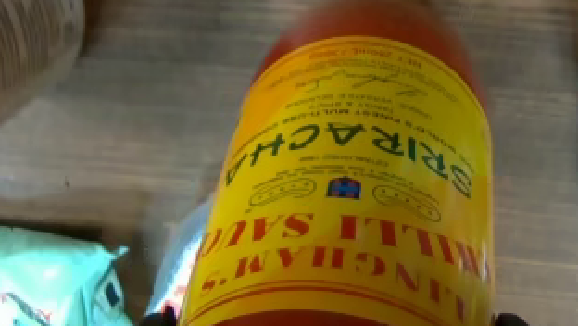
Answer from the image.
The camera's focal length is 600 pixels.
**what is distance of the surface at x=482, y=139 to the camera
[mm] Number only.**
112

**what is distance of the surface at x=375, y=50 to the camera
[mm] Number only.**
108

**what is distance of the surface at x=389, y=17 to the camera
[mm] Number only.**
117

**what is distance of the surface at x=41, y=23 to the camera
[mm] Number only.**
159

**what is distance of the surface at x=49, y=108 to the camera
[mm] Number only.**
211

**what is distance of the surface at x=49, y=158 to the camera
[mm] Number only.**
222

